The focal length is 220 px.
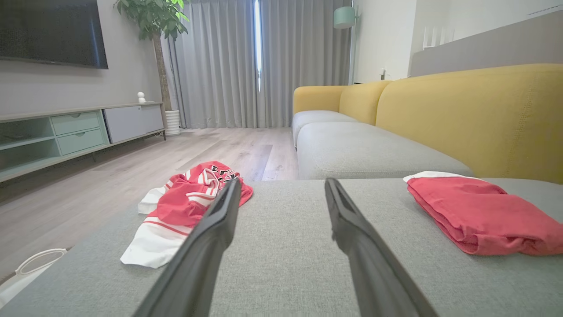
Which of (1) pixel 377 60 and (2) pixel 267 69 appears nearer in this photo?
(1) pixel 377 60

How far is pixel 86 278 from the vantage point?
255 mm

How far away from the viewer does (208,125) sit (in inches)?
153.09

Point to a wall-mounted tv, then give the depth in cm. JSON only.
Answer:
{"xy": [52, 32], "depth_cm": 162.2}

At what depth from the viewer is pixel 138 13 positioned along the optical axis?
2.546m

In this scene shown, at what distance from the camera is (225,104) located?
3764mm

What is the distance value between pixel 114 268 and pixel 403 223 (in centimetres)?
40.9

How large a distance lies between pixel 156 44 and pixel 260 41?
60.28 inches

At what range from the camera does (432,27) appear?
64.81 inches

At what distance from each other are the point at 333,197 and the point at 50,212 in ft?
5.523

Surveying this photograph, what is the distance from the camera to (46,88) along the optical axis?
1689mm

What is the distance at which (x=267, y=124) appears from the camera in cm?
386.5

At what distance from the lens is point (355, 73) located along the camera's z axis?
3190mm

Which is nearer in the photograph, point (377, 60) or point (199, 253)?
point (199, 253)

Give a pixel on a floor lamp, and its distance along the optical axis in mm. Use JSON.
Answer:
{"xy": [345, 17], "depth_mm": 2863}

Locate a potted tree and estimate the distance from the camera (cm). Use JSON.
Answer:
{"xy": [158, 26], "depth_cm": 279.4}

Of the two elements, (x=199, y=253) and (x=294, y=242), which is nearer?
(x=199, y=253)

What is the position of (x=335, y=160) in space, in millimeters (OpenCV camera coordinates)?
(192, -28, 763)

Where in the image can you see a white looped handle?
[39,259]

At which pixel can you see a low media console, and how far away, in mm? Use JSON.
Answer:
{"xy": [79, 131], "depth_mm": 1660}

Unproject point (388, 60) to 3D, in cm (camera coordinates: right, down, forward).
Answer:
(106.8, -107.5, 211.9)

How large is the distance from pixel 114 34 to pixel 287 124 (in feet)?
8.637
